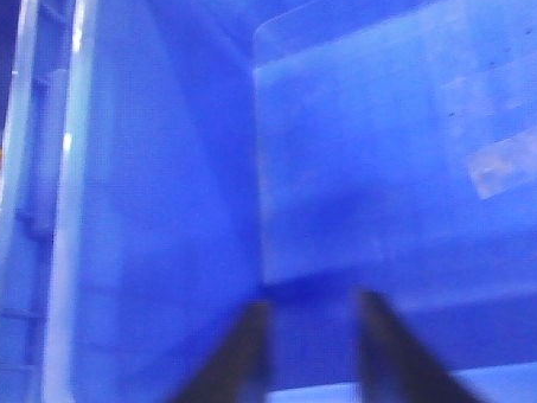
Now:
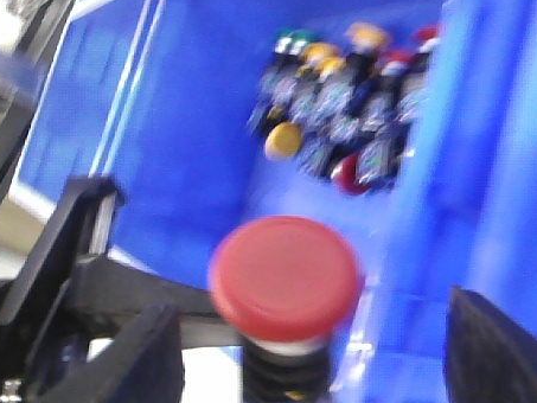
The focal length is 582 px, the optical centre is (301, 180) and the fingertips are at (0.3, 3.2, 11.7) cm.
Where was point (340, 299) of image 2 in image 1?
out of view
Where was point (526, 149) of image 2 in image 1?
[75, 152]
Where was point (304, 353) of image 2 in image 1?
out of view
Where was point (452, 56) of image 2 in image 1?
[20, 116]
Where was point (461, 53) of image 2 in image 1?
[27, 114]
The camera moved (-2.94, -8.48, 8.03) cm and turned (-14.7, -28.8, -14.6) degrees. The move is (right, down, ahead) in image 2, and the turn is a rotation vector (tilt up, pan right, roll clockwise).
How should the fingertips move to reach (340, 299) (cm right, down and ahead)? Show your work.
Same point in image 1: out of view, so can't triangulate
Depth by eye ≈ 14.6 cm
Right of the camera = (x − centre x) × depth ÷ focal length = (340 − 301) × 14.6 ÷ 582 = 1.0 cm
Down from the camera = (y − centre y) × depth ÷ focal length = (299 − 180) × 14.6 ÷ 582 = 3.0 cm
Offset = (right, down, depth) − fingertips = (1.0, 3.0, 14.6) − (0.3, 3.2, 11.7) = (0.7, -0.2, 2.9) cm
Between the fingers? no
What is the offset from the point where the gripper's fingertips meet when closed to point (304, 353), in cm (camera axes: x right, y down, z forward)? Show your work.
Same point in image 1: out of view, so can't triangulate
Depth by eye ≈ 15.1 cm
Right of the camera = (x − centre x) × depth ÷ focal length = (304 − 301) × 15.1 ÷ 582 = 0.1 cm
Down from the camera = (y − centre y) × depth ÷ focal length = (353 − 180) × 15.1 ÷ 582 = 4.5 cm
Offset = (right, down, depth) − fingertips = (0.1, 4.5, 15.1) − (0.3, 3.2, 11.7) = (-0.2, 1.3, 3.4) cm
Between the fingers? no
